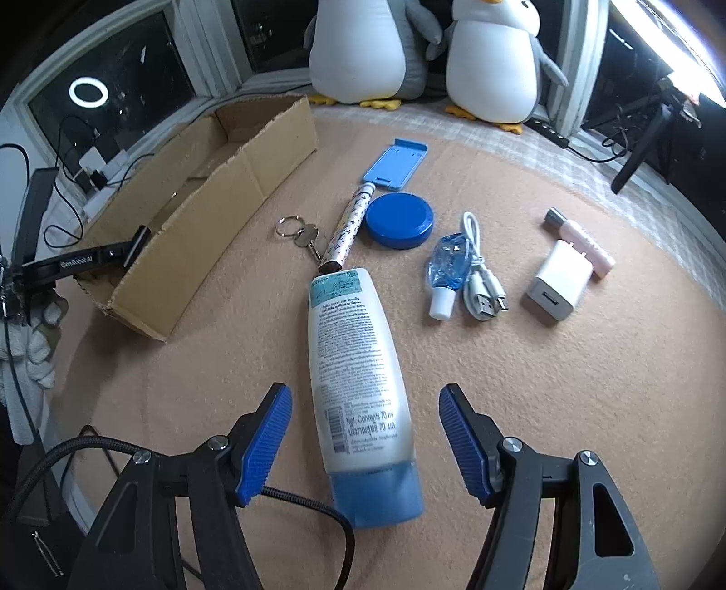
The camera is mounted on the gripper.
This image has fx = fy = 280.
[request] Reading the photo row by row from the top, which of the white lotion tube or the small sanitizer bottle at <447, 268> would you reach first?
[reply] the small sanitizer bottle
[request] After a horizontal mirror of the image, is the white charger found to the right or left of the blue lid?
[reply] left
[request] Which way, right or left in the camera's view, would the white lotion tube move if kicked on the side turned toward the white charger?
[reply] left
